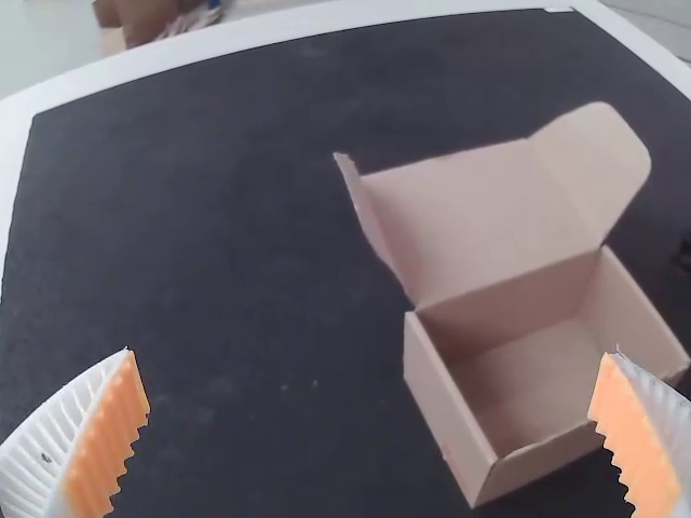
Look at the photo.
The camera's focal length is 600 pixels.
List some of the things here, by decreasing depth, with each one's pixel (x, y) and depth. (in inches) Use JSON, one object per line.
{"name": "black object", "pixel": [199, 219], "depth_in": 23.7}
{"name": "open cardboard box", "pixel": [501, 259], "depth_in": 16.9}

